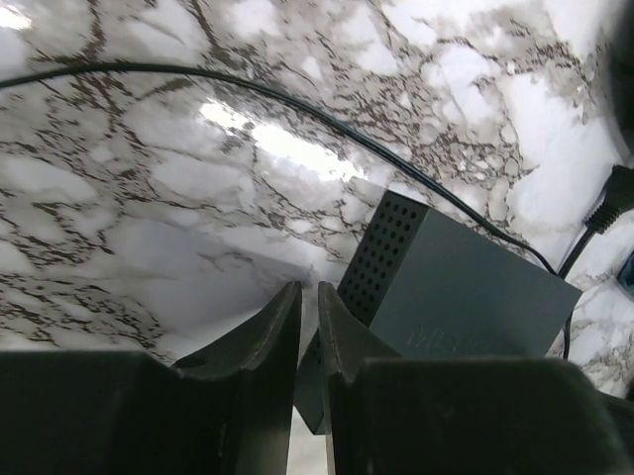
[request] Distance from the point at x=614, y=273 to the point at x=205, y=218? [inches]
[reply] 13.0 in
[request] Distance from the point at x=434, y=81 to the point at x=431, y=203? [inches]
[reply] 2.0 in
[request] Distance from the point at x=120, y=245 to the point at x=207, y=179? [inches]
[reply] 1.3 in
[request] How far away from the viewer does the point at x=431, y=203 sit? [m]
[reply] 0.174 m
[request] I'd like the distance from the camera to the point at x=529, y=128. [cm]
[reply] 18.9 cm
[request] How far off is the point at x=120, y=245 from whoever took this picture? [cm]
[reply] 11.5 cm
